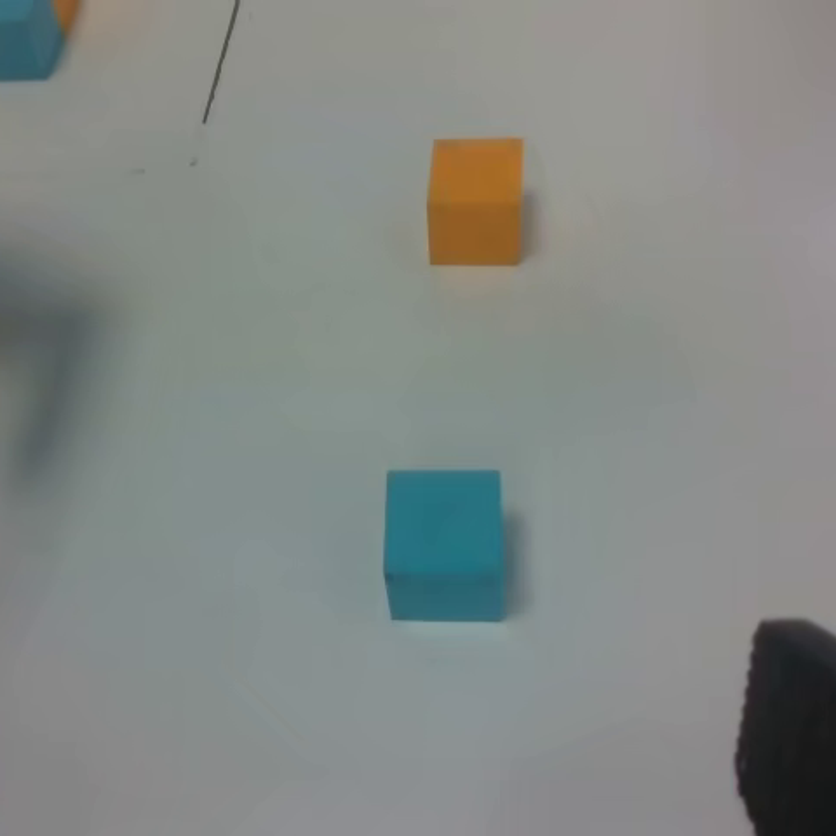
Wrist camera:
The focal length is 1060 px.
[request] How far away is the orange cube at (476, 195) from the hand's fingertips? Give it in millimeters. A rough figure will do. Answer in JSON.
[reply] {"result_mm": 366}
[request] Give the distance from the end effector fingertips to the sky-blue cube at (444, 540). Give it in millimeters. A rough figure will do. Answer in JSON.
[reply] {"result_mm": 241}
